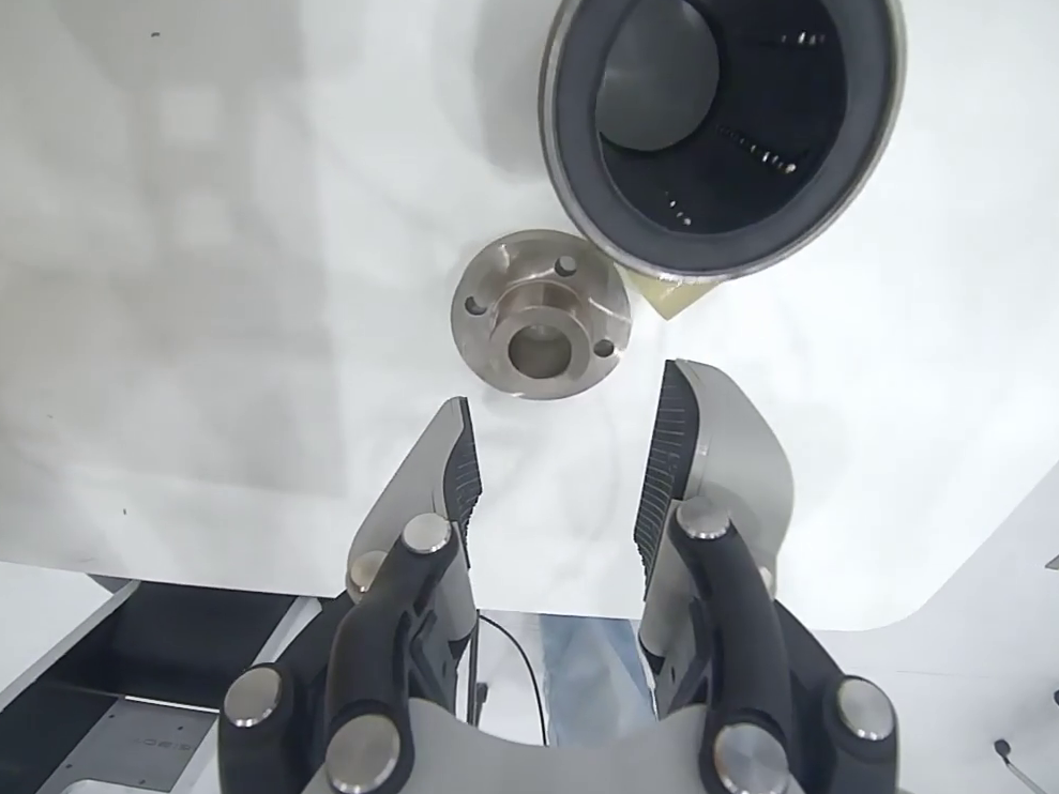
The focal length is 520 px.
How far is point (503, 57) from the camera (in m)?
0.127
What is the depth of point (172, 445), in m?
0.201
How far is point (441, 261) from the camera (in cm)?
15.9
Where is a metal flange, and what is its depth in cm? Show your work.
Pixel: (543, 312)
Edge pixels: (451, 315), (630, 315)
Size in pixels = 630 - 451 = 179 px
Actual size ~ 5.5 cm
Distance = focal length * actual size / size in pixels = 520 * 5.5 / 179 = 16.0 cm
